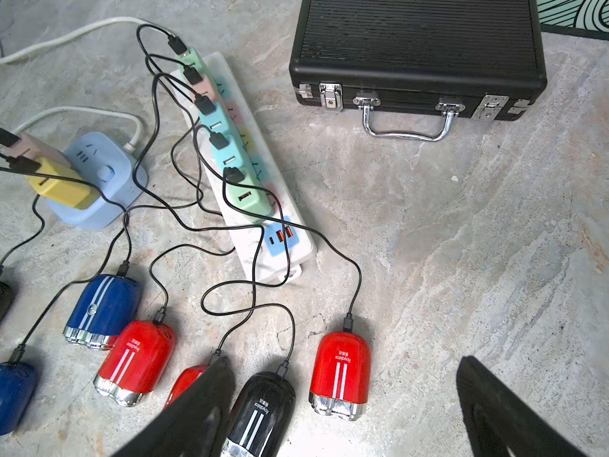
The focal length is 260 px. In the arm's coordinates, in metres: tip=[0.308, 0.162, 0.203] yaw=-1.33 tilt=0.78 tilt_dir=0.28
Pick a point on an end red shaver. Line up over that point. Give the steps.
End red shaver: pixel (341, 371)
Spot straight below the gripper: (348, 337)
Gap right in the image ~ -0.006 m
Gap up in the image ~ -0.029 m
Image right, in the arm's axes = (cos(yaw), sin(yaw)) = (cos(-1.33), sin(-1.33)) = (0.238, -0.971)
Image up, in the arm's axes = (-sin(yaw), cos(yaw)) = (0.971, 0.238)
Move = gap right * image right + gap up * image up = -0.006 * (0.238, -0.971) + (-0.029) * (0.971, 0.238) = (-0.030, -0.001) m
Goal = tip + move = (0.308, 0.162) + (-0.030, -0.001) = (0.278, 0.161) m
Distance to move = sqrt((-0.030)**2 + (-0.001)**2) = 0.030 m
Lined up before moving (within 0.02 m)? 0.030 >= 0.02, so no
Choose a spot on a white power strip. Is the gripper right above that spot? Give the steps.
White power strip: pixel (302, 253)
Spot straight below the gripper: (348, 337)
Gap right in the image ~ -0.051 m
Gap up in the image ~ 0.079 m
Image right, in the arm's axes = (cos(yaw), sin(yaw)) = (cos(-1.33), sin(-1.33)) = (0.238, -0.971)
Image up, in the arm's axes = (-sin(yaw), cos(yaw)) = (0.971, 0.238)
Move = gap right * image right + gap up * image up = -0.051 * (0.238, -0.971) + 0.079 * (0.971, 0.238) = (0.065, 0.068) m
Goal = tip + move = (0.308, 0.162) + (0.065, 0.068) = (0.373, 0.230) m
Distance to move = sqrt(0.065**2 + 0.068**2) = 0.094 m
Lined up (within 0.02 m)? 0.094 >= 0.02, so no
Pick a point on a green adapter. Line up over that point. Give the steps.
Green adapter: pixel (245, 193)
Spot straight below the gripper: (348, 337)
Gap right in the image ~ -0.100 m
Gap up in the image ~ 0.124 m
Image right, in the arm's axes = (cos(yaw), sin(yaw)) = (cos(-1.33), sin(-1.33)) = (0.238, -0.971)
Image up, in the arm's axes = (-sin(yaw), cos(yaw)) = (0.971, 0.238)
Move = gap right * image right + gap up * image up = -0.100 * (0.238, -0.971) + 0.124 * (0.971, 0.238) = (0.097, 0.127) m
Goal = tip + move = (0.308, 0.162) + (0.097, 0.127) = (0.405, 0.289) m
Distance to move = sqrt(0.097**2 + 0.127**2) = 0.160 m
Lined up before moving (within 0.02 m)? 0.160 >= 0.02, so no
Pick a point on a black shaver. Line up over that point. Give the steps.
Black shaver: pixel (262, 411)
Spot straight below the gripper: (348, 337)
Gap right in the image ~ -0.081 m
Gap up in the image ~ -0.062 m
Image right, in the arm's axes = (cos(yaw), sin(yaw)) = (cos(-1.33), sin(-1.33)) = (0.238, -0.971)
Image up, in the arm's axes = (-sin(yaw), cos(yaw)) = (0.971, 0.238)
Move = gap right * image right + gap up * image up = -0.081 * (0.238, -0.971) + (-0.062) * (0.971, 0.238) = (-0.079, 0.064) m
Goal = tip + move = (0.308, 0.162) + (-0.079, 0.064) = (0.229, 0.226) m
Distance to move = sqrt((-0.079)**2 + 0.064**2) = 0.102 m
Lined up before moving (within 0.02 m)? 0.102 >= 0.02, so no
